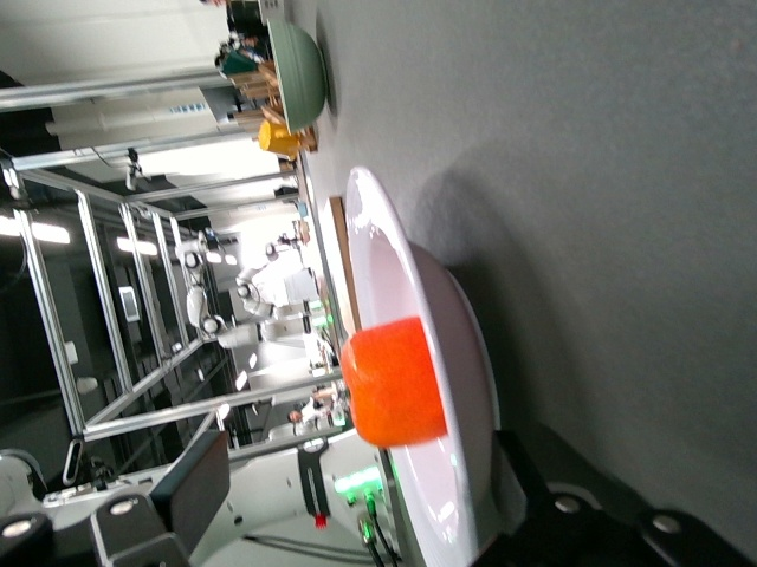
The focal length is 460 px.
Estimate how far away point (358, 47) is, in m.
0.339
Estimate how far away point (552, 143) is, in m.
0.119
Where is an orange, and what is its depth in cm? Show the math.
Location: (393, 380)
Edges: (377, 326), (406, 446)
Size in the image = sqrt((406 - 377)**2 + (446 - 326)**2) = 123 px
True size ~ 5.9 cm
Depth = focal length * true size / size in the image = 460 * 5.9 / 123 = 22.1 cm
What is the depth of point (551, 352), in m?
0.141
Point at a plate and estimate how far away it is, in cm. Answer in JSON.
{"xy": [455, 356], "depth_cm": 14.2}
